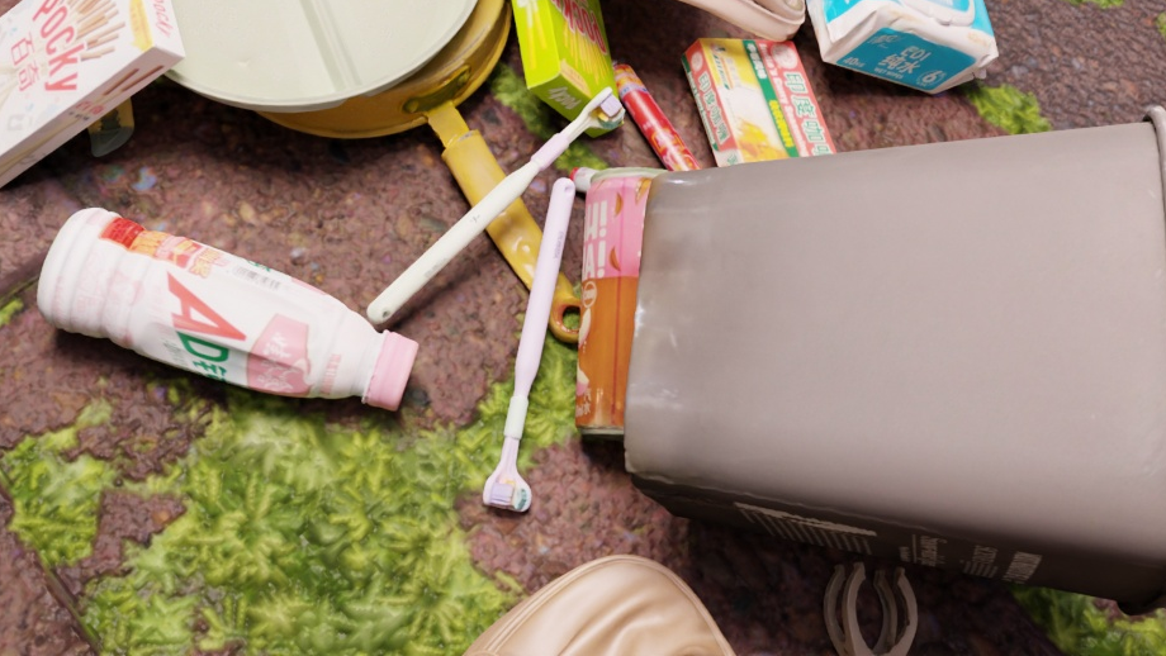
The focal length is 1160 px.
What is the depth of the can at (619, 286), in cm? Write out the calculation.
Edges: (628, 168), (584, 433)
Real size ≈ 15.0 cm
Size in the image = √((628 - 584)² + (433 - 168)²) = 269 px
Depth = focal length · real size / size in the image = 1160 · 15.0 / 269 = 64.7 cm
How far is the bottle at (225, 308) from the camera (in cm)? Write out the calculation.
Edges: (45, 255), (410, 375)
Real size ≈ 20.7 cm
Size in the image = √((410 - 45)² + (375 - 255)²) = 384 px
Depth = focal length · real size / size in the image = 1160 · 20.7 / 384 = 62.5 cm
